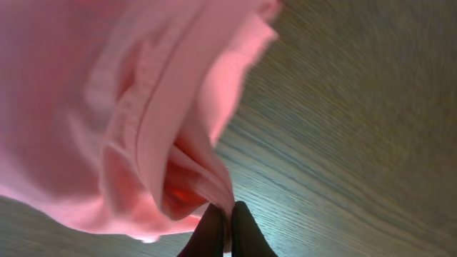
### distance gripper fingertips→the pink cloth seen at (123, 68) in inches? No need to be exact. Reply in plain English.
Measured from the fingertips, the pink cloth is 4 in away.

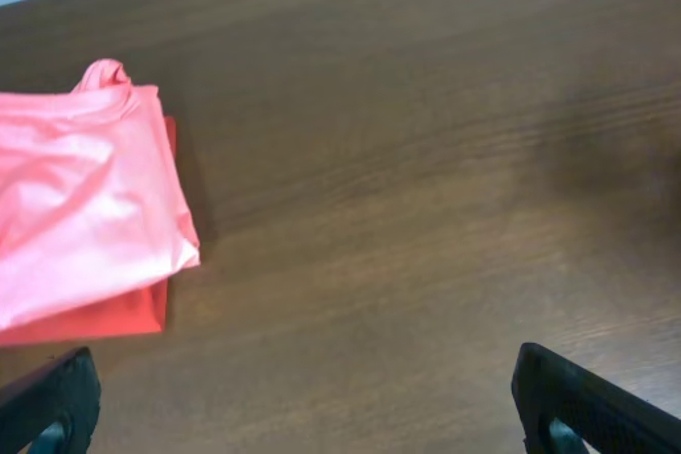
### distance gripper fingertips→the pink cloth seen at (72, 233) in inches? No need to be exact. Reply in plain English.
Measured from the fingertips, the pink cloth is 12 in away.

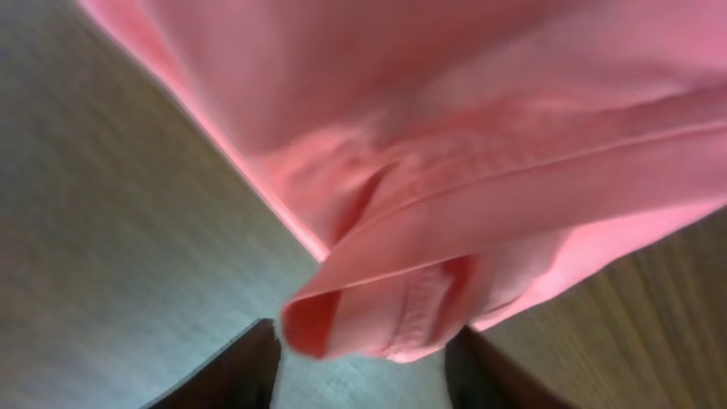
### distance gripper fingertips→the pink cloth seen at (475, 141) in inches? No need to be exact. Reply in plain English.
Measured from the fingertips, the pink cloth is 2 in away.

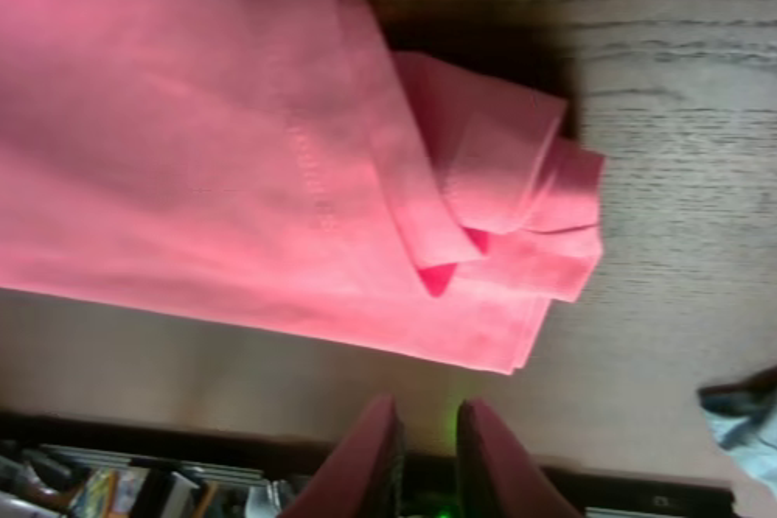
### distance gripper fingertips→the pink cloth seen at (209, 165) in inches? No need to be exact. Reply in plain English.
Measured from the fingertips, the pink cloth is 3 in away.

